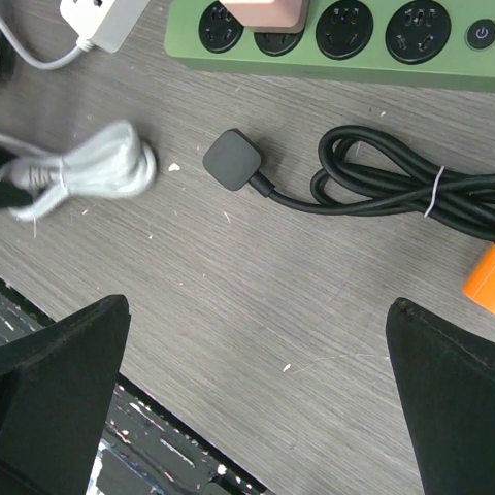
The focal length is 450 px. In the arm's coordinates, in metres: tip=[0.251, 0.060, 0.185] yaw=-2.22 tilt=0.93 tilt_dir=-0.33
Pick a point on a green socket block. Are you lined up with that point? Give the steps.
Green socket block: at (494, 69)
Spot straight below the gripper: (356, 276)
Error right in the image ≈ 0.083 m
Error up in the image ≈ 0.118 m
Image right, in the arm's axes = (cos(yaw), sin(yaw)) = (cos(-2.22), sin(-2.22)) = (-0.605, -0.797)
Image up, in the arm's axes = (-sin(yaw), cos(yaw)) = (0.797, -0.605)
Move = error right × image right + error up × image up = 0.083 × (-0.605, -0.797) + 0.118 × (0.797, -0.605) = (0.044, -0.138) m
New position = tip + move = (0.251, 0.060) + (0.044, -0.138) = (0.295, -0.078) m
Length of the move = √(0.044² + (-0.138)²) = 0.145 m
Lined up (within 0.02 m)? 0.145 ≥ 0.02, so no
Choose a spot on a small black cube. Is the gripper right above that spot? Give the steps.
Small black cube: at (233, 157)
Spot straight below the gripper: (356, 276)
Error right in the image ≈ -0.076 m
Error up in the image ≈ 0.083 m
Image right, in the arm's axes = (cos(yaw), sin(yaw)) = (cos(-2.22), sin(-2.22)) = (-0.605, -0.797)
Image up, in the arm's axes = (-sin(yaw), cos(yaw)) = (0.797, -0.605)
Move = error right × image right + error up × image up = -0.076 × (-0.605, -0.797) + 0.083 × (0.797, -0.605) = (0.112, 0.010) m
New position = tip + move = (0.251, 0.060) + (0.112, 0.010) = (0.363, 0.070) m
Length of the move = √(0.112² + 0.010²) = 0.112 m
Lined up (within 0.02 m)? 0.112 ≥ 0.02, so no
